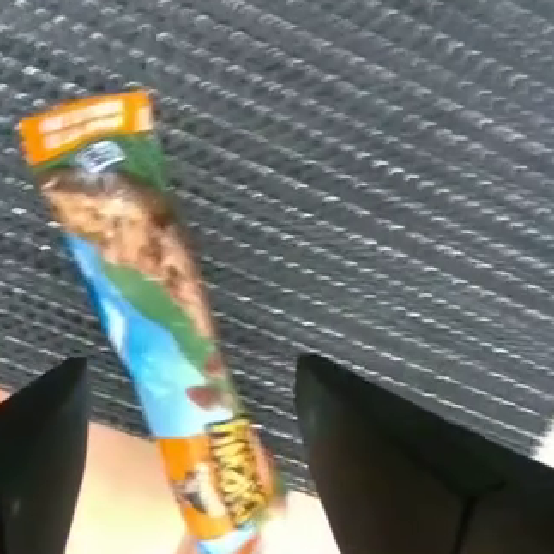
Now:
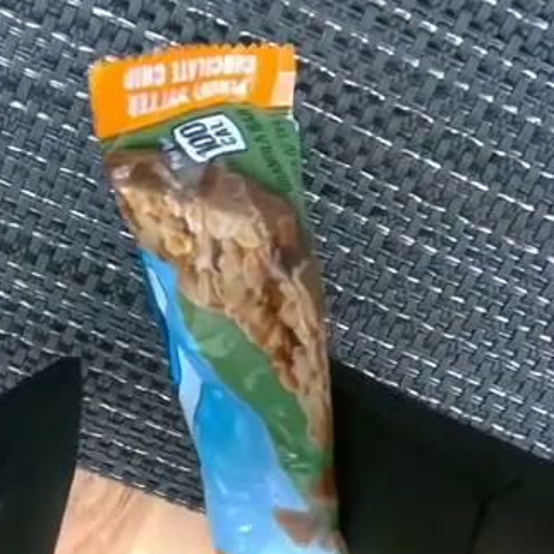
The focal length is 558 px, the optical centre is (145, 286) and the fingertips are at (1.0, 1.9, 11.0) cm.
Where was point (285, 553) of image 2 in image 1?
[198, 418]
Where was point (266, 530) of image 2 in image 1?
[183, 407]
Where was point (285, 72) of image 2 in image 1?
[142, 109]
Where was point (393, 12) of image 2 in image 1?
[233, 68]
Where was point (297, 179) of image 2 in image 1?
[162, 174]
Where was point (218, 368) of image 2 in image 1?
[134, 304]
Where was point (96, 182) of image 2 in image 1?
[32, 187]
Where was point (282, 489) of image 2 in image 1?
[188, 375]
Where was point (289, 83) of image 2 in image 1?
[145, 116]
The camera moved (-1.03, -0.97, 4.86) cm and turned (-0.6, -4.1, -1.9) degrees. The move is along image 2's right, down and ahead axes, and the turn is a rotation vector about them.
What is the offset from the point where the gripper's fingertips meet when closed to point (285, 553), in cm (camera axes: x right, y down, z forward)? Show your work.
In image 1: (198, 418)
Lens distortion: small
Corrected for the turn = (198, 418) rotated by (0.6, 4.1, 1.9) degrees = (234, 415)
Shift in y = 415 - 553 = -138 px
Pixels from centre = 415 - 286 = 129 px
Depth = (focal length * move down - pixels from centre * move ahead) / shift = (558 * (-0.97) - 129 * 4.86) / (-138) = (-541.26 - 626.94) / (-138) = -1168.2 / (-138) = 8.5 cm
Right of the camera = (x - centre x) * depth / focal length = (285 - 145) * 8.5 / 558 = 2.1 cm
Down from the camera = (y - centre y) * depth / focal length = (553 - 286) * 8.5 / 558 = 4.1 cm
From the fingertips = (right, down, depth) - fingertips = (2.1, 4.1, 8.5) - (1.0, 1.9, 11.0) = (1.1, 2.2, -2.5) cm
Between the fingers? maybe
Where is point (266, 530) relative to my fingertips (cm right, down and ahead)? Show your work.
In image 1: (183, 407)
Lens distortion: small
Corrected for the turn = (183, 407) rotated by (0.6, 4.1, 1.9) degrees = (219, 404)
Shift in y = 404 - 530 = -126 px
Pixels from centre = 404 - 286 = 118 px
Depth = (focal length * move down - pixels from centre * move ahead) / shift = (558 * (-0.97) - 118 * 4.86) / (-126) = (-541.26 - 573.48) / (-126) = -1114.74 / (-126) = 8.8 cm
Right of the camera = (x - centre x) * depth / focal length = (266 - 145) * 8.8 / 558 = 1.9 cm
Down from the camera = (y - centre y) * depth / focal length = (530 - 286) * 8.8 / 558 = 3.8 cm
From the fingertips = (right, down, depth) - fingertips = (1.9, 3.8, 8.8) - (1.0, 1.9, 11.0) = (0.9, 1.9, -2.2) cm
Between the fingers? maybe
